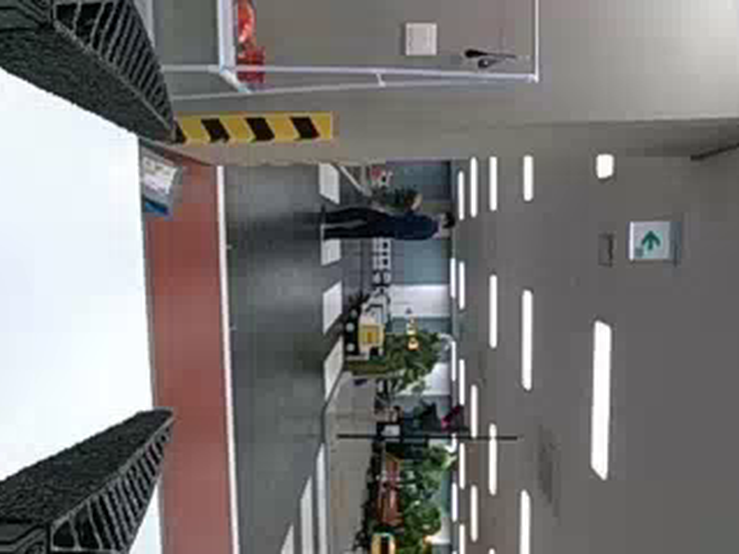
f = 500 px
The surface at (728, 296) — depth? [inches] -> 96.6 inches from the camera.
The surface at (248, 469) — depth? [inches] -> 139.3 inches from the camera.
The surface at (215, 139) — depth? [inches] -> 83.5 inches from the camera.
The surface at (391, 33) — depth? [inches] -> 79.0 inches from the camera.
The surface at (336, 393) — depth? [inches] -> 299.9 inches from the camera.
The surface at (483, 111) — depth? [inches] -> 78.2 inches from the camera.
